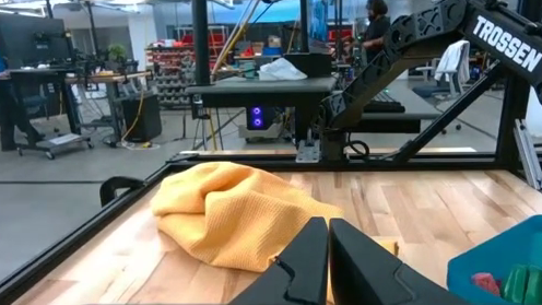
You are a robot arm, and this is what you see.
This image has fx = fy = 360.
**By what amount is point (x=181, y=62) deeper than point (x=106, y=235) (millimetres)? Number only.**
4037

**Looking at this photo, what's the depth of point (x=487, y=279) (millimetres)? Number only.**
319

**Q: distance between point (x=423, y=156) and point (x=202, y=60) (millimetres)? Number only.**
735

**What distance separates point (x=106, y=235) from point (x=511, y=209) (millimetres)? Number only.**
669

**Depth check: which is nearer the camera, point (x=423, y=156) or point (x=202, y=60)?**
point (x=423, y=156)

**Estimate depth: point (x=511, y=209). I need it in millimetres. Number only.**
575

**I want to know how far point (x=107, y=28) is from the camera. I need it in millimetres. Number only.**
4743

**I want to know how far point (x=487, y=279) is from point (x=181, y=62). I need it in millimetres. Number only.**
4642

